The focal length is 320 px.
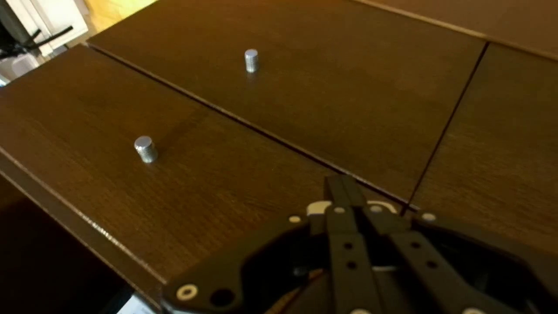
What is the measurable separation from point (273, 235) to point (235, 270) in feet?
0.067

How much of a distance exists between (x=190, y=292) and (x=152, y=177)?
25.5 cm

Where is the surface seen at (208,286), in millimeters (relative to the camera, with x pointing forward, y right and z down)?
(87, -20, 35)

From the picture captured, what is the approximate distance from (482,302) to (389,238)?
0.103 feet

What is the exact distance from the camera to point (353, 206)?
0.131m

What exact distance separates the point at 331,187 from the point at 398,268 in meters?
0.063

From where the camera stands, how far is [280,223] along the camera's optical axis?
117 millimetres

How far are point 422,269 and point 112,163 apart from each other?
0.323 meters

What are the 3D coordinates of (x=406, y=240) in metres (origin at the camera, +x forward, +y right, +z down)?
(0.099, 0.039, 0.025)

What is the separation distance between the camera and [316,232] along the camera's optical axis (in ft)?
0.400

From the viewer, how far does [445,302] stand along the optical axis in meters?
0.073

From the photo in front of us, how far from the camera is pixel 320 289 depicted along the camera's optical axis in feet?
0.288

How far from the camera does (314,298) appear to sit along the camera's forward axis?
85 mm

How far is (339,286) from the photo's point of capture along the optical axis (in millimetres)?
79

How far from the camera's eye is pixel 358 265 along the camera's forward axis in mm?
88

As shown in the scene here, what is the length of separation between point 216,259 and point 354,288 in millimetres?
43

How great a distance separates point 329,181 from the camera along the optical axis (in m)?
0.161

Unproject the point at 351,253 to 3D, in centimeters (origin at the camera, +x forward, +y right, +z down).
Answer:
(9.3, 2.0, 2.7)
